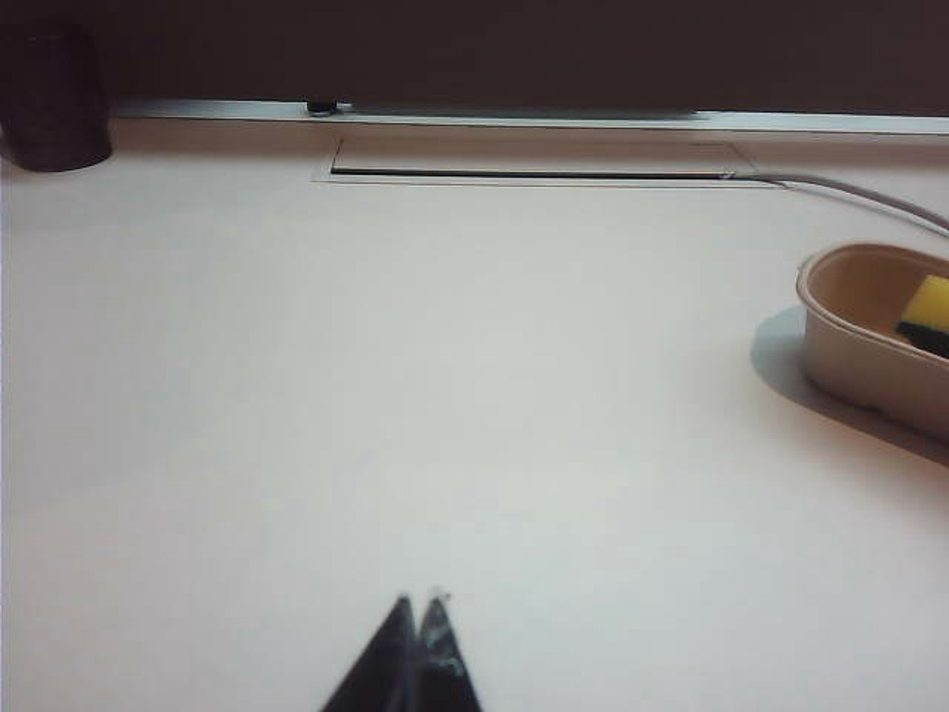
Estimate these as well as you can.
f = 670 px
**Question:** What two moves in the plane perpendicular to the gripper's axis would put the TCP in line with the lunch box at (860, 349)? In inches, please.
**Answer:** Shift 7.0in to the right and 2.6in down.

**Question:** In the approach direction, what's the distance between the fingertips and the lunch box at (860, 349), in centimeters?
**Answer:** 20.9cm ahead.

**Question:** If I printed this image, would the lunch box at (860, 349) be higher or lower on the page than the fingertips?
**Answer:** In the image, the lunch box at (860, 349) appears higher than the fingertips.

